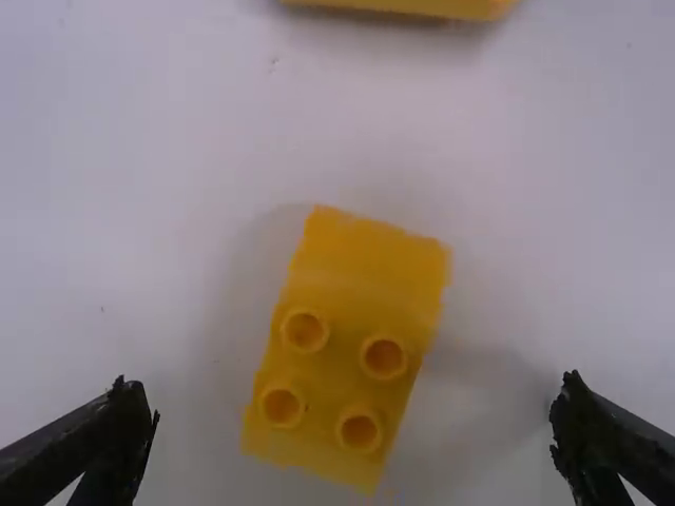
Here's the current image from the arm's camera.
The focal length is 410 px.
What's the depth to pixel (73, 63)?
101 mm
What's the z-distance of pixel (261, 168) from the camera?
101 mm
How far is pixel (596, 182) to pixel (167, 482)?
135 mm
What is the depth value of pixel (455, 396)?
104 mm
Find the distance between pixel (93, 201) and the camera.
105 mm
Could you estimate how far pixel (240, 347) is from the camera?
106 mm
